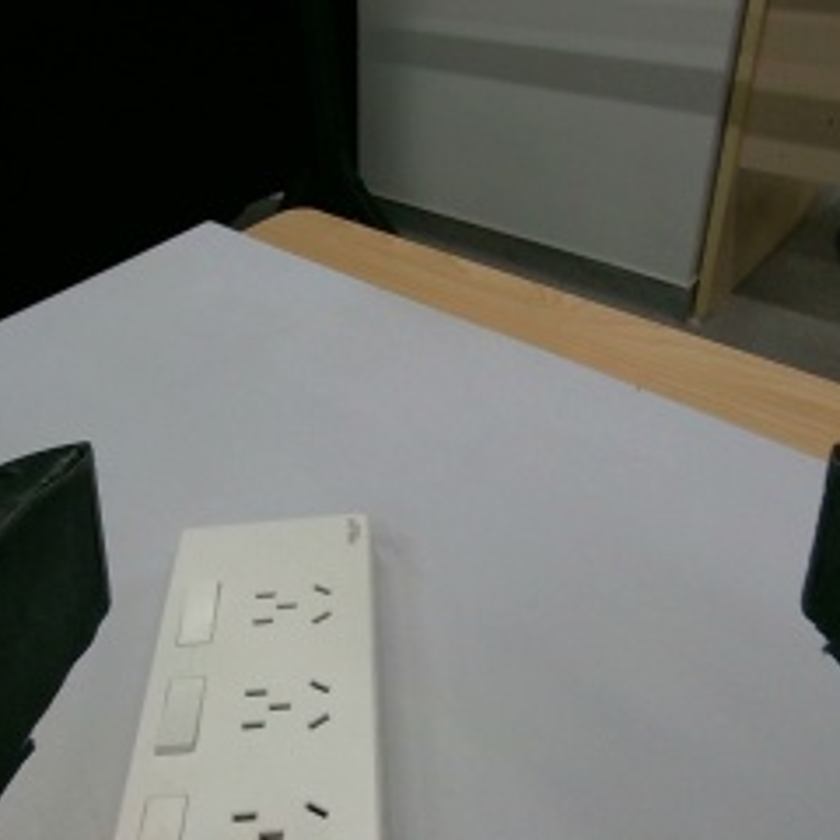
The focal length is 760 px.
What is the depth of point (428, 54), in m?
1.633
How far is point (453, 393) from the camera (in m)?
0.441
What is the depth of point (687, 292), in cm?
154.1
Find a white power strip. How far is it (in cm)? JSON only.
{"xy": [253, 764], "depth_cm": 25.3}
